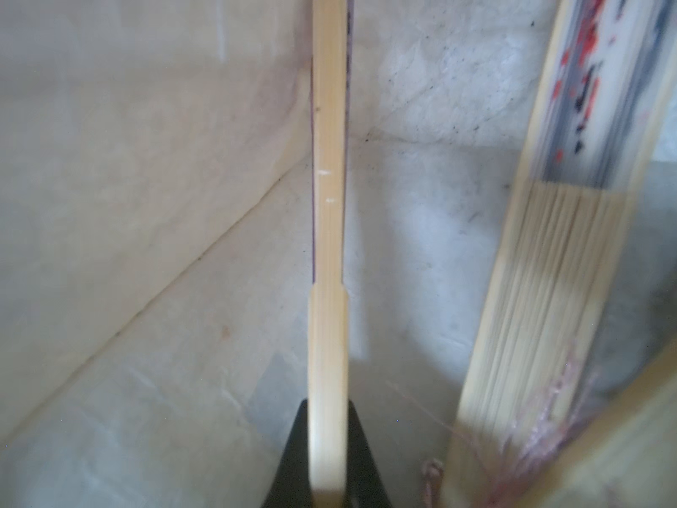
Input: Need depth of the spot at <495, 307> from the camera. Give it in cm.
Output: Approx. 9.9 centimetres
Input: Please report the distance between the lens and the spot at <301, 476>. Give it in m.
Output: Approx. 0.064 metres
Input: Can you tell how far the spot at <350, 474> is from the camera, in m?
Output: Approx. 0.064 metres
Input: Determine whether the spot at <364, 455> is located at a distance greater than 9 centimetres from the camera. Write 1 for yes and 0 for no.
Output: 0
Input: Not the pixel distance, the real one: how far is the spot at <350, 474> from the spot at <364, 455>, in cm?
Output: Approx. 0.6 centimetres
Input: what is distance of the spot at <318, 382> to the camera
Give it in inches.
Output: Approx. 2.7 inches
